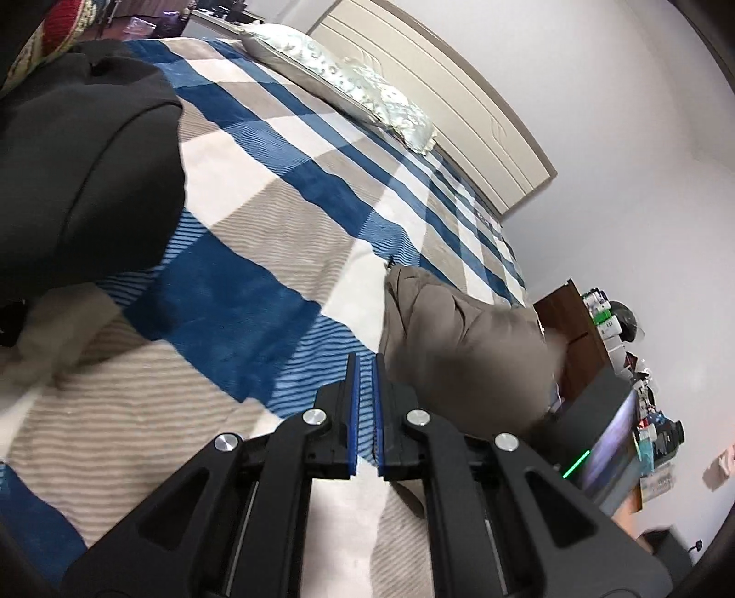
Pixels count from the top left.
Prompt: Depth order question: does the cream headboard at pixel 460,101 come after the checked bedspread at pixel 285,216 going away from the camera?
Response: Yes.

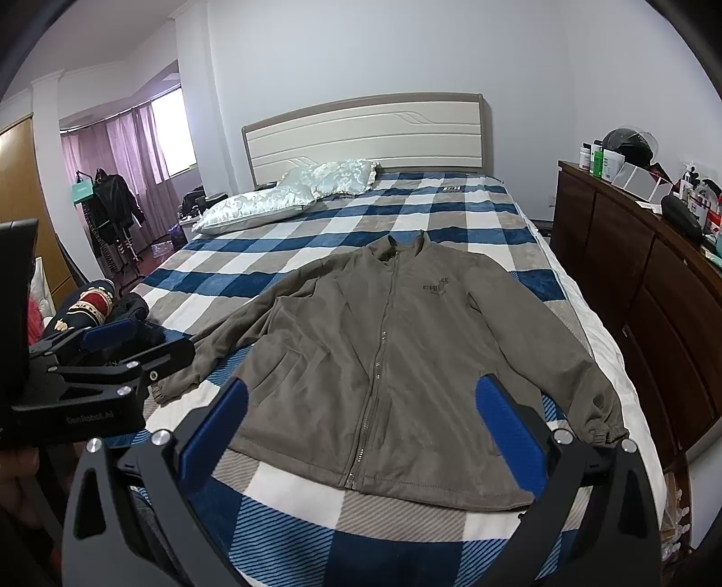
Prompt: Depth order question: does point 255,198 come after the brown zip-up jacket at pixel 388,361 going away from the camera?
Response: Yes.

